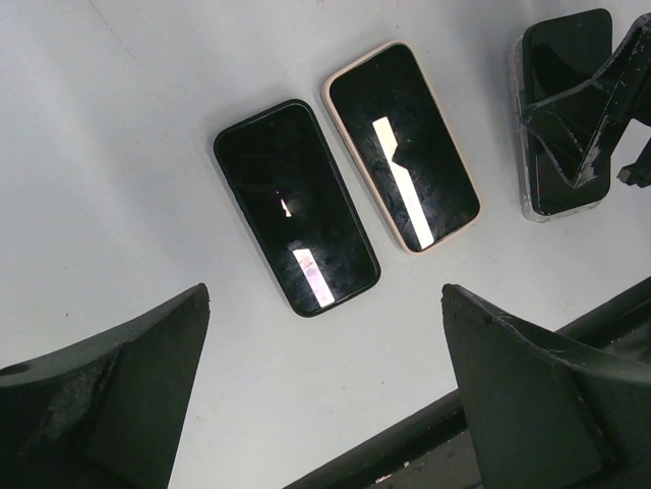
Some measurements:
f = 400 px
The lateral correction needed for the dark phone located at 566,50 is to the right.
The beige case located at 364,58 lies roughly 0.203 m from the fingertips.
Measured along the approach axis, the fingertips are short of the dark phone located at 566,50 by 0.224 m.
